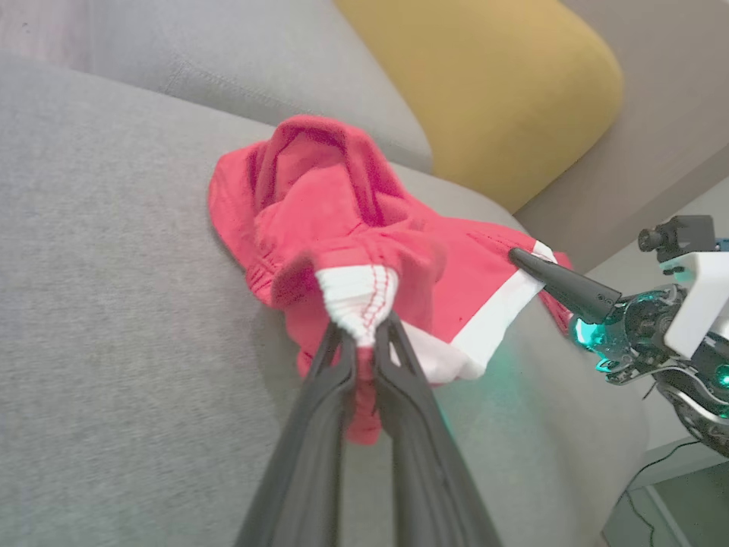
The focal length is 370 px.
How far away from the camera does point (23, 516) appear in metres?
0.117

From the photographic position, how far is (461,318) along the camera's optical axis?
0.793 ft

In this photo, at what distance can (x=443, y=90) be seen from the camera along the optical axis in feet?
2.639

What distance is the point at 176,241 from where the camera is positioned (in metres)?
0.220

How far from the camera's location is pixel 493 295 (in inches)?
10.25

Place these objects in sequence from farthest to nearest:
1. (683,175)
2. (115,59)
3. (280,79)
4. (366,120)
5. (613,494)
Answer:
(683,175)
(366,120)
(280,79)
(115,59)
(613,494)

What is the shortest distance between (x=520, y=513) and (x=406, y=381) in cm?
26.4

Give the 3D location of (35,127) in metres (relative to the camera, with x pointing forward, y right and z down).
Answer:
(0.219, -0.200, -0.089)

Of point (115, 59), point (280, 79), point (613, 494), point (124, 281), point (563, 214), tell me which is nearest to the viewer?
point (124, 281)

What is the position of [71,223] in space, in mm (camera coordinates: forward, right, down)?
(191, -153, -26)

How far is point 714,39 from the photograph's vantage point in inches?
28.08

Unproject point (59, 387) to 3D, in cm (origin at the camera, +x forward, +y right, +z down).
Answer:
(14.5, -12.5, 4.6)

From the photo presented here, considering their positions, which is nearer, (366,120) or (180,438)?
(180,438)

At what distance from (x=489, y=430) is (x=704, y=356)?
161 mm

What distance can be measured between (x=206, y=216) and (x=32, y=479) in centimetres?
16.6

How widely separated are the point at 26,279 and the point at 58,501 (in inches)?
3.82

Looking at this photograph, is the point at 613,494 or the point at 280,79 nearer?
the point at 613,494

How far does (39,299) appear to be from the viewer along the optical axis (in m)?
0.160

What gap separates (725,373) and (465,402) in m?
0.181

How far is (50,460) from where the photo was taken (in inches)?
5.11

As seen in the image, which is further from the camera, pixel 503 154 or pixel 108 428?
pixel 503 154

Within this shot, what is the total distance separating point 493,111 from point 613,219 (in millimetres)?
387

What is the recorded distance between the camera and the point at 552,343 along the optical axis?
449mm
